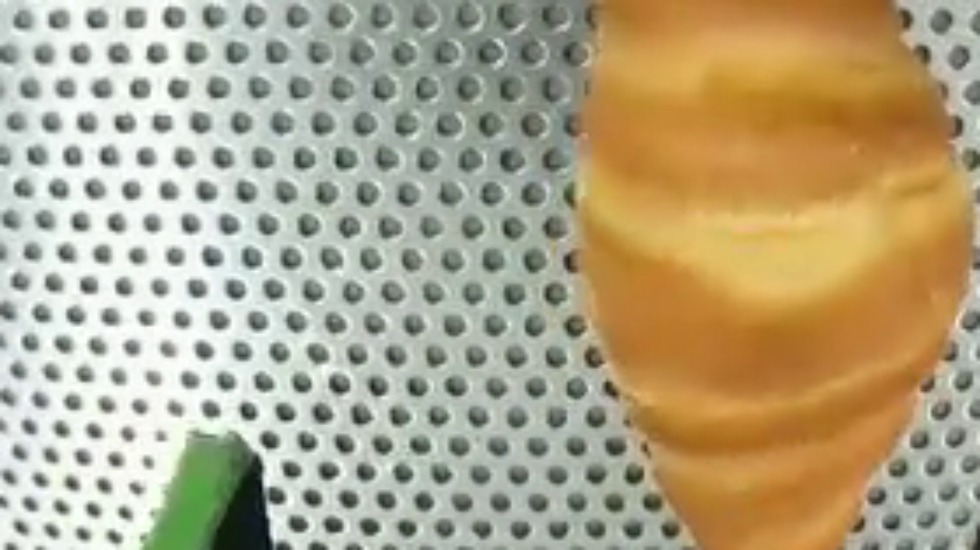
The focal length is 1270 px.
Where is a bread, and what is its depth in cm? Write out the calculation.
Location: (771, 173)
Edges: (579, 208), (971, 208)
Apparent size = 971 - 579 = 392 px
Real size: about 6.5 cm
Depth = focal length * real size / apparent size = 1270 * 6.5 / 392 = 21.1 cm
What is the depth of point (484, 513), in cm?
26.1
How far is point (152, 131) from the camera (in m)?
0.24
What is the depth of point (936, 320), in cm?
20.8
